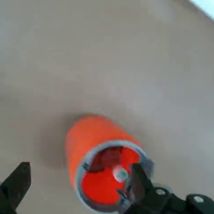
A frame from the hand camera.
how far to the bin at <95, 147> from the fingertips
0.187m

